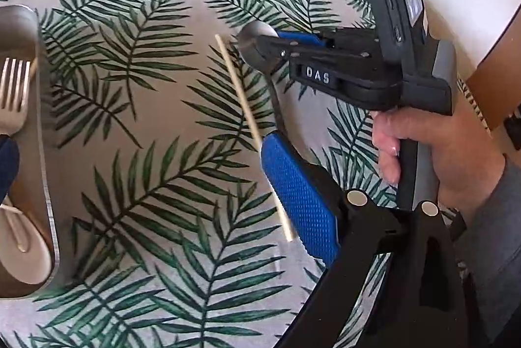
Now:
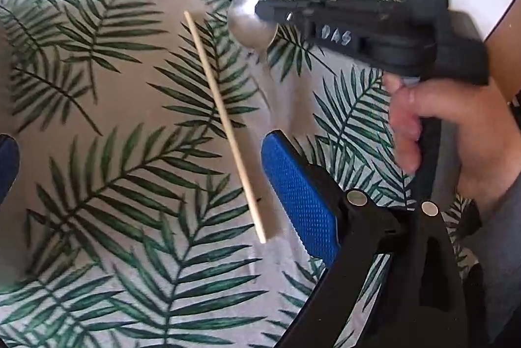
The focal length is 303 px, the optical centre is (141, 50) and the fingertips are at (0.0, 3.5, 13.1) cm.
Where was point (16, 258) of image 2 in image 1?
[63, 264]
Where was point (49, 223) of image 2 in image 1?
[94, 230]
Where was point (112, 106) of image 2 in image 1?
[150, 121]
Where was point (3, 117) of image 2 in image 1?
[46, 132]
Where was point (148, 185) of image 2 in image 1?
[185, 193]
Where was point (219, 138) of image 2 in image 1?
[247, 150]
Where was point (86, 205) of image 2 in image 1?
[130, 212]
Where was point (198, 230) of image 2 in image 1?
[230, 232]
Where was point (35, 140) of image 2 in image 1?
[79, 153]
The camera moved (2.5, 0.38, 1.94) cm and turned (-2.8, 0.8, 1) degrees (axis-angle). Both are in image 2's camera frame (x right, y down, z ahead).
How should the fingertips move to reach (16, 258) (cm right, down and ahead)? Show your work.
In image 1: (63, 264)
Lens distortion: too large to triangulate
Depth by eye ≈ 12.8 cm
Right of the camera ≈ -6.9 cm
Down from the camera ≈ 11.5 cm
From the fingertips = (right, down, depth) − fingertips = (-6.9, 11.5, 12.8) − (0.0, 3.5, 13.1) = (-6.9, 8.0, -0.3) cm
Between the fingers? no
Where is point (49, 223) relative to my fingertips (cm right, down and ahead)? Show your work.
In image 1: (94, 230)
Lens distortion: too large to triangulate
Depth by eye ≈ 15.4 cm
Right of the camera ≈ -5.5 cm
Down from the camera ≈ 10.3 cm
From the fingertips = (right, down, depth) − fingertips = (-5.5, 10.3, 15.4) − (0.0, 3.5, 13.1) = (-5.5, 6.8, 2.3) cm
Between the fingers? no
